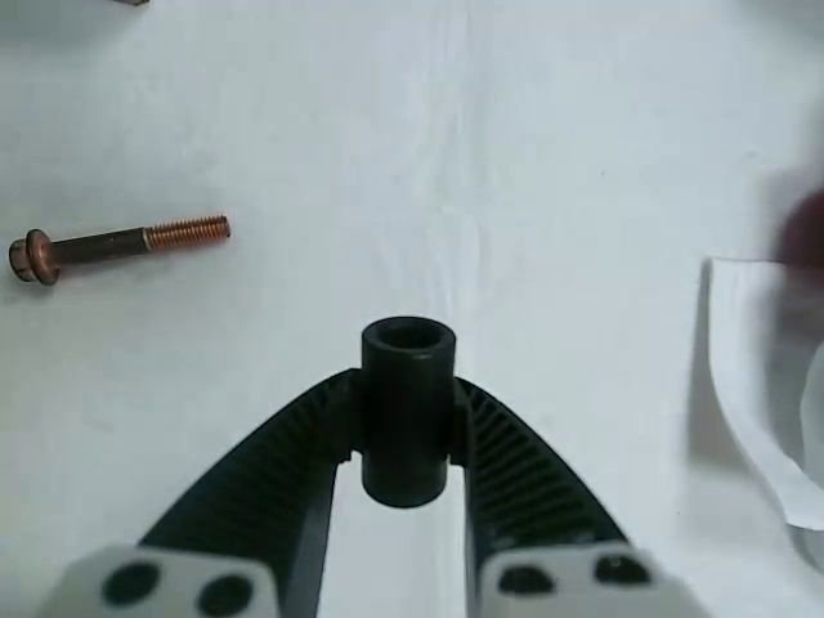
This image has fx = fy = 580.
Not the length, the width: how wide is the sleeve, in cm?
1.9
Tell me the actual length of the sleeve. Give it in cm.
4.2
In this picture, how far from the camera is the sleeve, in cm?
11.7
